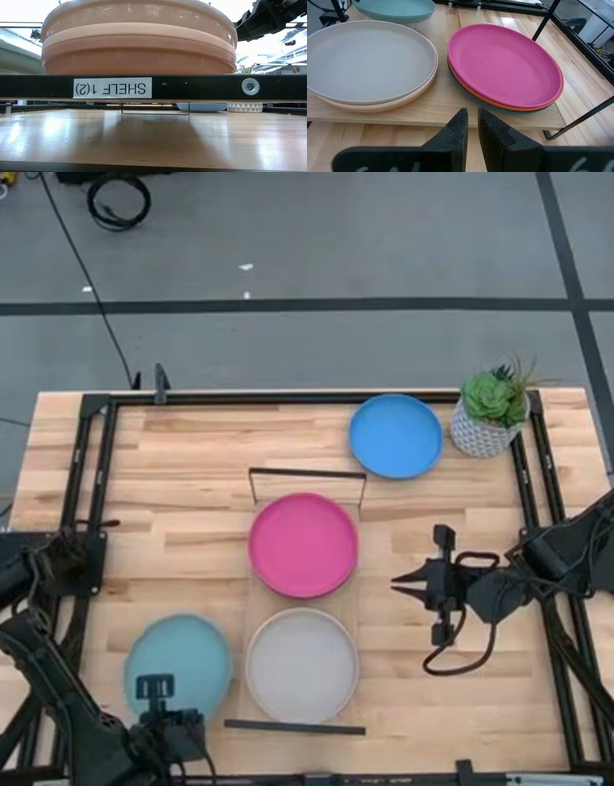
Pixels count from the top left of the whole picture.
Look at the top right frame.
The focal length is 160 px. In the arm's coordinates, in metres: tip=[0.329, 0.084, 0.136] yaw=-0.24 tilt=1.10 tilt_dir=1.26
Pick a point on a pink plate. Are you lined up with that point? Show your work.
Pink plate: at (503, 62)
Going straight down, the gripper lands at: (452, 170)
Offset right in the picture ≈ 0.084 m
Offset up in the picture ≈ 0.172 m
Picture right, in the arm's axes = (cos(yaw), sin(yaw)) = (cos(-0.24), sin(-0.24)) = (0.971, -0.238)
Picture up, in the arm's axes = (-sin(yaw), cos(yaw)) = (0.238, 0.971)
Move = offset right · picture right + offset up · picture up = 0.084 · (0.971, -0.238) + 0.172 · (0.238, 0.971) = (0.122, 0.147) m
Target = tip + move = (0.329, 0.084) + (0.122, 0.147) = (0.451, 0.231) m
Length of the move = √(0.122² + 0.147²) = 0.191 m
Lined up (within 0.02 m)? 0.191 ≥ 0.02, so no
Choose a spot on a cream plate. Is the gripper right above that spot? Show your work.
Cream plate: at (364, 60)
Going straight down, the gripper lands at: (452, 170)
Offset right in the picture ≈ -0.154 m
Offset up in the picture ≈ 0.138 m
Picture right, in the arm's axes = (cos(yaw), sin(yaw)) = (cos(-0.24), sin(-0.24)) = (0.971, -0.238)
Picture up, in the arm's axes = (-sin(yaw), cos(yaw)) = (0.238, 0.971)
Move = offset right · picture right + offset up · picture up = -0.154 · (0.971, -0.238) + 0.138 · (0.238, 0.971) = (-0.117, 0.171) m
Target = tip + move = (0.329, 0.084) + (-0.117, 0.171) = (0.212, 0.255) m
Length of the move = √((-0.117)² + 0.171²) = 0.207 m
Lined up (within 0.02 m)? 0.207 ≥ 0.02, so no
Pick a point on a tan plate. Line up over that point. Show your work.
Tan plate: at (383, 106)
Going straight down, the gripper lands at: (452, 170)
Offset right in the picture ≈ -0.094 m
Offset up in the picture ≈ 0.051 m
Picture right, in the arm's axes = (cos(yaw), sin(yaw)) = (cos(-0.24), sin(-0.24)) = (0.971, -0.238)
Picture up, in the arm's axes = (-sin(yaw), cos(yaw)) = (0.238, 0.971)
Move = offset right · picture right + offset up · picture up = -0.094 · (0.971, -0.238) + 0.051 · (0.238, 0.971) = (-0.079, 0.072) m
Target = tip + move = (0.329, 0.084) + (-0.079, 0.072) = (0.250, 0.156) m
Length of the move = √((-0.079)² + 0.072²) = 0.107 m
Lined up before moving (within 0.02 m)? 0.107 ≥ 0.02, so no
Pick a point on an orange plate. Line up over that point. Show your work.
Orange plate: at (499, 105)
Going straight down, the gripper lands at: (452, 170)
Offset right in the picture ≈ 0.053 m
Offset up in the picture ≈ 0.062 m
Picture right, in the arm's axes = (cos(yaw), sin(yaw)) = (cos(-0.24), sin(-0.24)) = (0.971, -0.238)
Picture up, in the arm's axes = (-sin(yaw), cos(yaw)) = (0.238, 0.971)
Move = offset right · picture right + offset up · picture up = 0.053 · (0.971, -0.238) + 0.062 · (0.238, 0.971) = (0.066, 0.048) m
Target = tip + move = (0.329, 0.084) + (0.066, 0.048) = (0.395, 0.132) m
Length of the move = √(0.066² + 0.048²) = 0.082 m
Lined up before moving (within 0.02 m)? 0.082 ≥ 0.02, so no
